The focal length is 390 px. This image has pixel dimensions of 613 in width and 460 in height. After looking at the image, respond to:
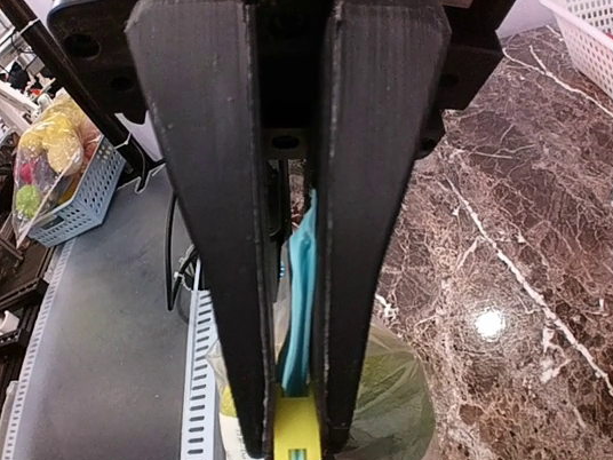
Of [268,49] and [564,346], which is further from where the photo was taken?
[564,346]

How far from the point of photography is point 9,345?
522 mm

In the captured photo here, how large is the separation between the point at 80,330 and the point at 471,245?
517 mm

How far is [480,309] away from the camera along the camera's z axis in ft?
0.959

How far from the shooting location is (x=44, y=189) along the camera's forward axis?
0.607m

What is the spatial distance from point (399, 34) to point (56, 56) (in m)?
0.680

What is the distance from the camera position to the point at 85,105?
0.584 metres

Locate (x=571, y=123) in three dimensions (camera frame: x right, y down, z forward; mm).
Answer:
(301, -122, 365)

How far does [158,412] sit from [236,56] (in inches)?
15.42

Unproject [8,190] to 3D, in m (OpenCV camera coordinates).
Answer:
(-2.866, -0.396, 3.012)

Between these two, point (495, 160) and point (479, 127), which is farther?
point (479, 127)

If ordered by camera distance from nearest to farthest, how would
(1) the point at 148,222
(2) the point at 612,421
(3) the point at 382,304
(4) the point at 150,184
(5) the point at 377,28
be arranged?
(5) the point at 377,28 < (2) the point at 612,421 < (3) the point at 382,304 < (1) the point at 148,222 < (4) the point at 150,184

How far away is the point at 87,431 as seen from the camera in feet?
1.204

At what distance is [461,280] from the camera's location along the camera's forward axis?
12.44 inches

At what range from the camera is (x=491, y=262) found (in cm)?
31.3

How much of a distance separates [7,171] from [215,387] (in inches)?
154.84

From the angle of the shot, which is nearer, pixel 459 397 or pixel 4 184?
pixel 459 397

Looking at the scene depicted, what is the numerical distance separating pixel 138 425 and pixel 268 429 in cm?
37.5

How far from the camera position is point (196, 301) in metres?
0.428

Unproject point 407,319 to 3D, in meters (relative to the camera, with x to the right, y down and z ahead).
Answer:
(0.085, 0.075, 0.315)

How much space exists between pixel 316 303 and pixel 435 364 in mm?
256

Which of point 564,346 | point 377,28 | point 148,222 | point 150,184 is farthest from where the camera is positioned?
point 150,184

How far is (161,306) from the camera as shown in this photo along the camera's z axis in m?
0.448
